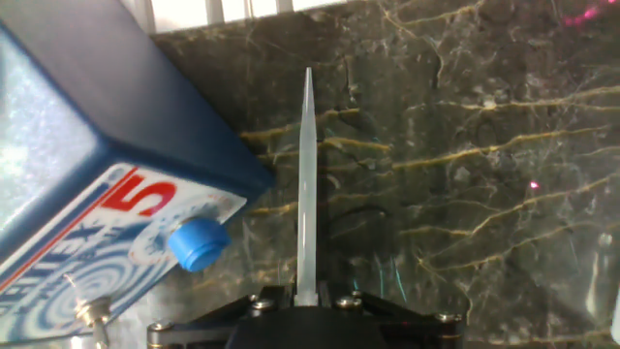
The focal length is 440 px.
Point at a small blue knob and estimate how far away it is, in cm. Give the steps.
Pixel: (199, 241)
Edge pixels: (176, 257), (223, 226)
Size in the image = √((223 - 176)² + (257 - 226)²) = 56 px
True size ≈ 2.4 cm
Distance = focal length × true size / size in the image = 440 × 2.4 / 56 = 18.9 cm
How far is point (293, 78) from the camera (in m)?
0.254
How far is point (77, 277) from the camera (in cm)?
17.3
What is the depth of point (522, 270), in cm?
26.7
